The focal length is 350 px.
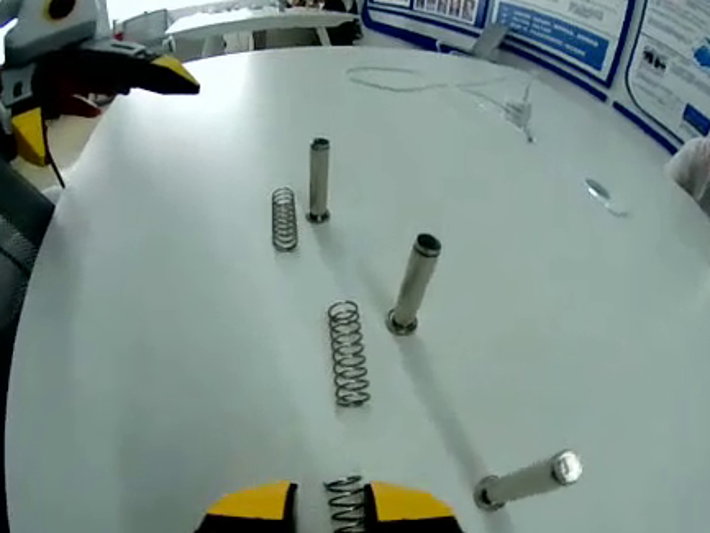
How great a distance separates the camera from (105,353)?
0.148 meters

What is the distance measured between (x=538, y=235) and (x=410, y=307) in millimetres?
165

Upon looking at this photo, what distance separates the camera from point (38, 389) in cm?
12.4

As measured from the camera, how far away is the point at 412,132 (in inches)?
14.33

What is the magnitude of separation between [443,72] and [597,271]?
57.6 centimetres

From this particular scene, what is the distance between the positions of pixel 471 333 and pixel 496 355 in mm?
18

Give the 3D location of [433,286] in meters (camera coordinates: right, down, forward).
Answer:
(0.047, 0.011, 0.203)

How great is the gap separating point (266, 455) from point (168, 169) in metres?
0.266

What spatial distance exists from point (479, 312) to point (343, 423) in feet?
0.342

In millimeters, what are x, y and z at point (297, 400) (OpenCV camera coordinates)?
(-26, 60, 146)

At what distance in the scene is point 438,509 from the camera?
74 millimetres

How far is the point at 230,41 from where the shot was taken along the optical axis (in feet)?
11.479

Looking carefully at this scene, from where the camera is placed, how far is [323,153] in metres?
0.197

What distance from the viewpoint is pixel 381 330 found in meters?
0.177

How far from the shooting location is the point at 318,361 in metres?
0.161

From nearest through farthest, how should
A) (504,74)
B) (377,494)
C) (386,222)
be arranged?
(377,494) → (386,222) → (504,74)

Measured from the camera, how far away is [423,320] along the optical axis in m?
0.185

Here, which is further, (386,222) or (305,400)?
(386,222)

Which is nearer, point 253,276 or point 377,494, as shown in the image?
point 377,494

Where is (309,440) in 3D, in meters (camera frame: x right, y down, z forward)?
(-0.019, 0.074, 0.133)

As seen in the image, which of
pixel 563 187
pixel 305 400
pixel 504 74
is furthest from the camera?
pixel 504 74

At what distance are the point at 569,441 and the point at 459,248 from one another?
143 mm

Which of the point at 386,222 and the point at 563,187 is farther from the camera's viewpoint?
the point at 563,187
